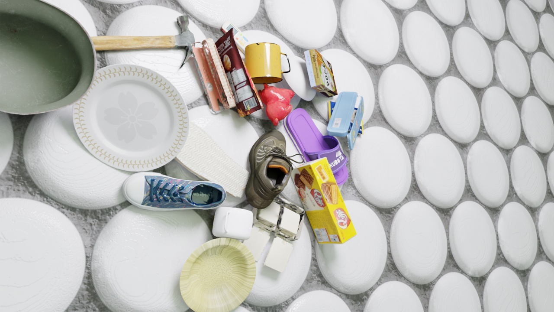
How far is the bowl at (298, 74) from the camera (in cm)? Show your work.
Opposite edges: (288, 54), (306, 101)
Real size across the line of sight ≈ 14.4 cm
Size in pixels = √((306 − 288)² + (101 − 54)²) = 50 px
Focal length ≈ 400 px
Distance = focal length × real size ÷ size in pixels = 400 × 14.4 ÷ 50 = 115.2 cm
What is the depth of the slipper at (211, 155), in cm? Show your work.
Opposite edges: (185, 142), (244, 188)
Real size across the line of sight ≈ 18.7 cm
Size in pixels = √((244 − 185)² + (188 − 142)²) = 75 px
Distance = focal length × real size ÷ size in pixels = 400 × 18.7 ÷ 75 = 99.7 cm
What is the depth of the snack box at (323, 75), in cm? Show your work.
Opposite edges: (315, 49), (325, 95)
Real size across the line of sight ≈ 13.9 cm
Size in pixels = √((325 − 315)² + (95 − 49)²) = 47 px
Distance = focal length × real size ÷ size in pixels = 400 × 13.9 ÷ 47 = 118.3 cm
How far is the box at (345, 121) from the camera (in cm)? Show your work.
Opposite edges: (342, 91), (351, 150)
Real size across the line of sight ≈ 17.6 cm
Size in pixels = √((351 − 342)² + (150 − 91)²) = 60 px
Distance = focal length × real size ÷ size in pixels = 400 × 17.6 ÷ 60 = 117.3 cm
